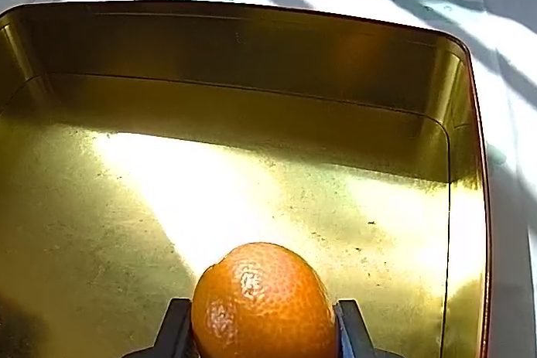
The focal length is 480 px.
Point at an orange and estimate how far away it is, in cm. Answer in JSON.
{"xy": [263, 314], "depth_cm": 9.5}
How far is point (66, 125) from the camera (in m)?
0.228
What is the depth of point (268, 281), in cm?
10.1
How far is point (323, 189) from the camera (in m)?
0.195
